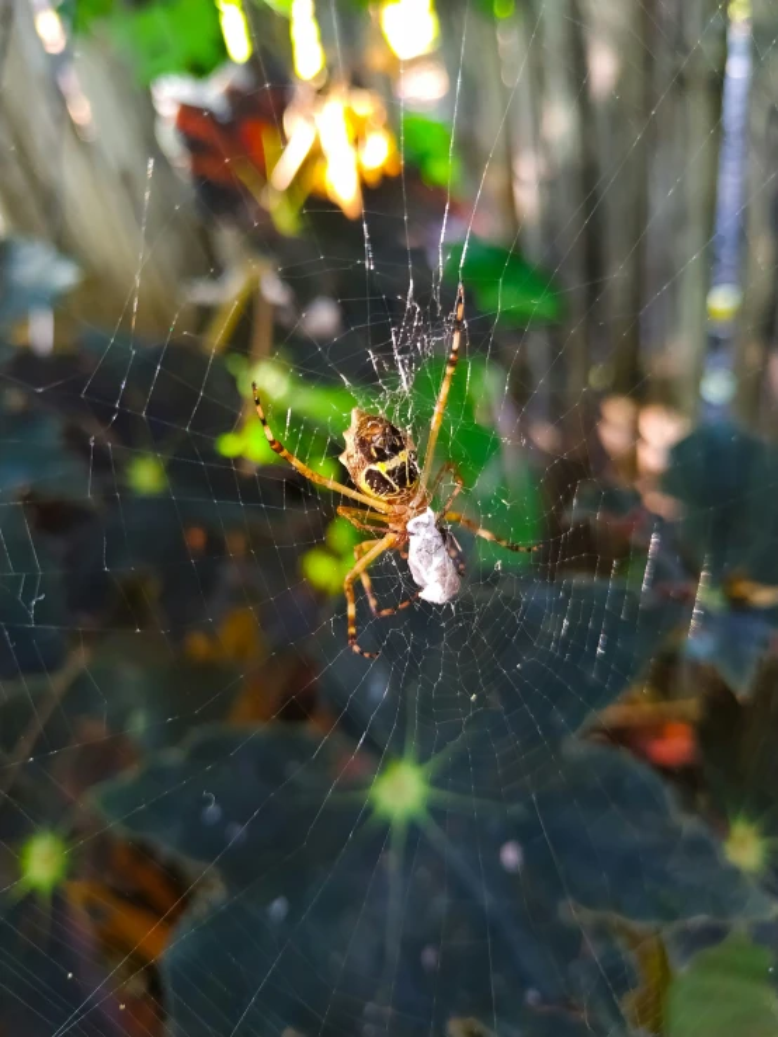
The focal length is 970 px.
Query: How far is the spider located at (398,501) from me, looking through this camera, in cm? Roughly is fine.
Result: Its depth is about 13 centimetres.
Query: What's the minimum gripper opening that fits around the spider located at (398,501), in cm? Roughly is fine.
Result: Just about 3 centimetres.
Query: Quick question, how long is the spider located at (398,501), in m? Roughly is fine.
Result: I make the spider located at (398,501) about 0.05 metres.
